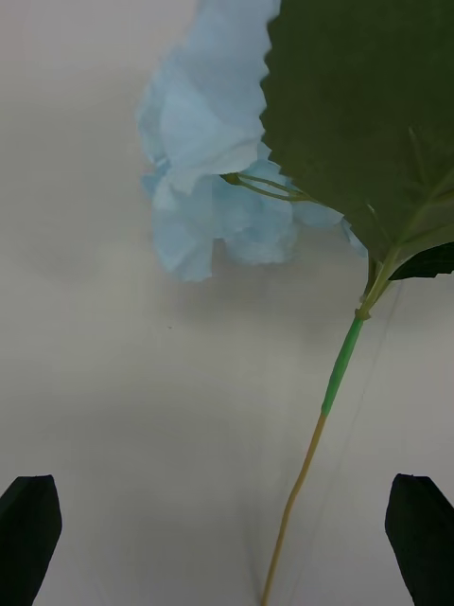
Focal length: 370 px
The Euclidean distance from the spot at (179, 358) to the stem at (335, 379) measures 3.3 inches.
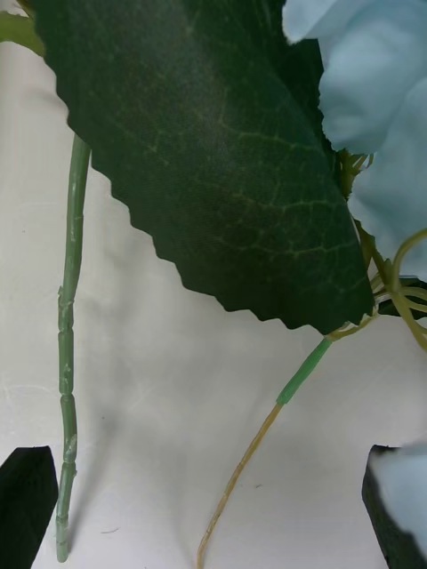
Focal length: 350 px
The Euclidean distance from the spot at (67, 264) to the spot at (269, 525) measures 6.9 inches.
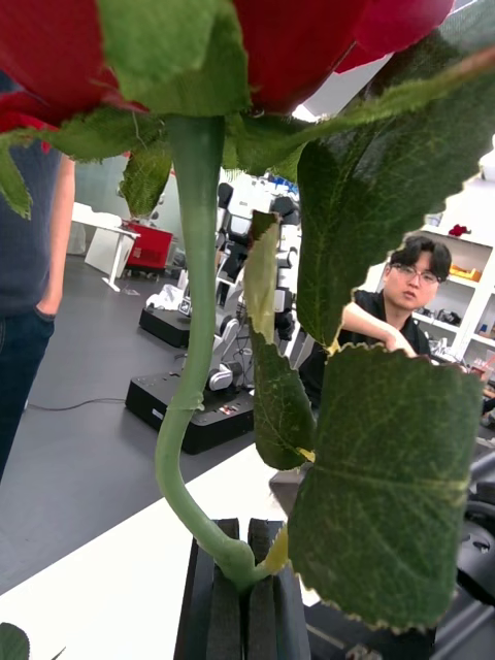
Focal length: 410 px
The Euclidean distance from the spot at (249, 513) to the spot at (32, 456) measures 59.2 inches.
